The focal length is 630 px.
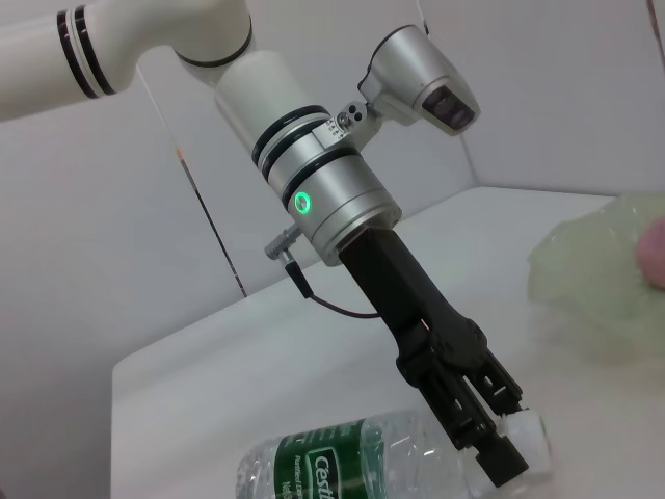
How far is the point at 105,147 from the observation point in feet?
2.72

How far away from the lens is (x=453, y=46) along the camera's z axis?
0.88m

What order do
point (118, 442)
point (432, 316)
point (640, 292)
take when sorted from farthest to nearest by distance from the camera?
point (118, 442), point (640, 292), point (432, 316)

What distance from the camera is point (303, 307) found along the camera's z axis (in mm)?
781

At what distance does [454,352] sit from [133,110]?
0.63 metres

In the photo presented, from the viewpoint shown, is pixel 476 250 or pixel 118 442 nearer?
pixel 118 442

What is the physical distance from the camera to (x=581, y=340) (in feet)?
1.55

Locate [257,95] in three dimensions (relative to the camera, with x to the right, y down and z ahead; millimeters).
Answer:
(-52, -97, 394)

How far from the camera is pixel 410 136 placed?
3.128 feet

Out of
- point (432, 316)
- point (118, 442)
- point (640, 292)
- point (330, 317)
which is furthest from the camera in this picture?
point (330, 317)

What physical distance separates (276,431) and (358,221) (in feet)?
0.77

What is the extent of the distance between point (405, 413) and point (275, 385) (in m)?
0.26

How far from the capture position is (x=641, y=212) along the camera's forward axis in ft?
1.73

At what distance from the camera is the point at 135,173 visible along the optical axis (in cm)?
84.7

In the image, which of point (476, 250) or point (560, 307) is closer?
point (560, 307)

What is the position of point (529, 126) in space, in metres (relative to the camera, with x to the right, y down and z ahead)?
(0.245, -0.161, 0.817)

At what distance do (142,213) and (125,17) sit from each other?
507mm

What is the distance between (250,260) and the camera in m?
0.93

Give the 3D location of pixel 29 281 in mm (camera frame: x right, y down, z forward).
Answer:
(-404, 39, 827)

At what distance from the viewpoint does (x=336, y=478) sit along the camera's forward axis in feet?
1.12

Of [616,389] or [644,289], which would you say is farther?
[644,289]

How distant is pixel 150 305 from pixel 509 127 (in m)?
0.55

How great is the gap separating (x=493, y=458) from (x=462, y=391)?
0.121 ft
